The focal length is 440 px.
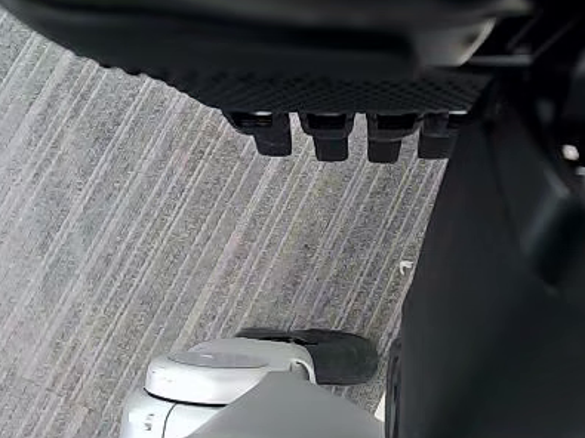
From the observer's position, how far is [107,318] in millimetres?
612

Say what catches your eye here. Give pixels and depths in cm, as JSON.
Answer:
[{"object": "grey striped floor", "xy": [21, 238], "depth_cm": 63.0}]

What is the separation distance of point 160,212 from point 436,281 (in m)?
0.60

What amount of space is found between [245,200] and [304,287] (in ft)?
0.48

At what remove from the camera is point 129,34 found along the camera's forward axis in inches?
1.94

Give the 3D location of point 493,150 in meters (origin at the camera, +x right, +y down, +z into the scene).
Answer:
(0.022, -0.008, 0.046)

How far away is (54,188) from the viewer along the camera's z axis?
2.088 feet

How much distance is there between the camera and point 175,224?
2.043ft

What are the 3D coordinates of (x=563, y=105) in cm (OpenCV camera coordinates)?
(2.7, -1.1, 4.1)

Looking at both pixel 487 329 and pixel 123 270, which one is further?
pixel 123 270

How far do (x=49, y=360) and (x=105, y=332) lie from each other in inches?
3.03

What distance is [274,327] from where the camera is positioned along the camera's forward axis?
1.966 ft

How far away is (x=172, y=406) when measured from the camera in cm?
33.2

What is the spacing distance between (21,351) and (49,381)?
0.05 m

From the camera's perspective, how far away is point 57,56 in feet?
2.16

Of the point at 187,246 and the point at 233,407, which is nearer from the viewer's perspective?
the point at 233,407

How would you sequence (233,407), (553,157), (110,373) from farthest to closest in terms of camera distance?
(110,373)
(233,407)
(553,157)

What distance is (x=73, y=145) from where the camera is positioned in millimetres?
643
